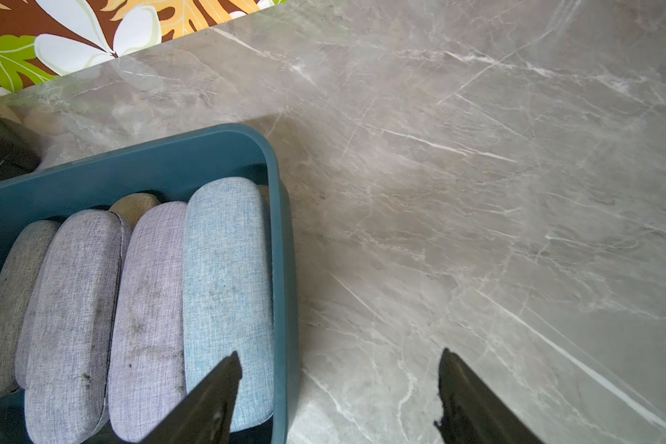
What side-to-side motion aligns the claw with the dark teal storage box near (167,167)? left: 16.0 centimeters
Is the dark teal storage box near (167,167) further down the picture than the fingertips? no
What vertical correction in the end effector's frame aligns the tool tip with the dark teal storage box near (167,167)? up: 2.6 centimeters
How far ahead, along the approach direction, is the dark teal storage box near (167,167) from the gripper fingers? 17.5 centimeters
